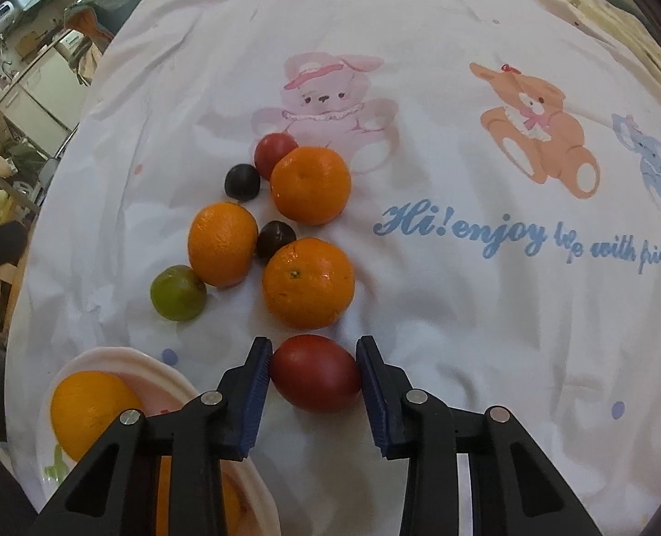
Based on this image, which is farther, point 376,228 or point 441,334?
point 376,228

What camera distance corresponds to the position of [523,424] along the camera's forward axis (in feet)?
0.322

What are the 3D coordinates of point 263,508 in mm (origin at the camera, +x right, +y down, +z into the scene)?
(-28, 109, 91)

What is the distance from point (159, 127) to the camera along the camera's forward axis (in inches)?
7.82

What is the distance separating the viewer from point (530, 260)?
121 millimetres

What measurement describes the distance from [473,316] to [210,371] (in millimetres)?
136

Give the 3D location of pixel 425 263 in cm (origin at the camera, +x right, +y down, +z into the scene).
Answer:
(4.7, -0.2, 13.3)

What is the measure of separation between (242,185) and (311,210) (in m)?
0.056

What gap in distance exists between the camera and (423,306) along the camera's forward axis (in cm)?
12.8

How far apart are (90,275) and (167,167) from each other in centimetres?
10.4

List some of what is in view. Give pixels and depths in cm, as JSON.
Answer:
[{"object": "white printed sheet", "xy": [463, 312], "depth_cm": 12.3}, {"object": "pink plate", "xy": [96, 363], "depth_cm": 12.5}, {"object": "red fruit", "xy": [275, 152], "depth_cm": 15.8}, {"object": "orange", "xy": [92, 408], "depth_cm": 8.9}]

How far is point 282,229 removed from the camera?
14.7 centimetres

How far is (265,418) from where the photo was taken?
0.400ft

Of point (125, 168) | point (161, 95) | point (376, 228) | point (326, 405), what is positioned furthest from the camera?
point (161, 95)

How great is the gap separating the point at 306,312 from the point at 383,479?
0.087 meters

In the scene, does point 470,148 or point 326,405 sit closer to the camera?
point 326,405

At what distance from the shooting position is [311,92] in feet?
0.639

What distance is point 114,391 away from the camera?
4.04 inches
